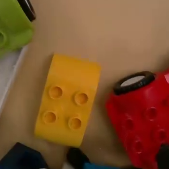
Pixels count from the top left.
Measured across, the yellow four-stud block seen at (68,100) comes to 0.032 m.
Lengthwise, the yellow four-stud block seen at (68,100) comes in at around 0.058 m.
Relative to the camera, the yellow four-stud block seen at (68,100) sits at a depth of 0.118 m.
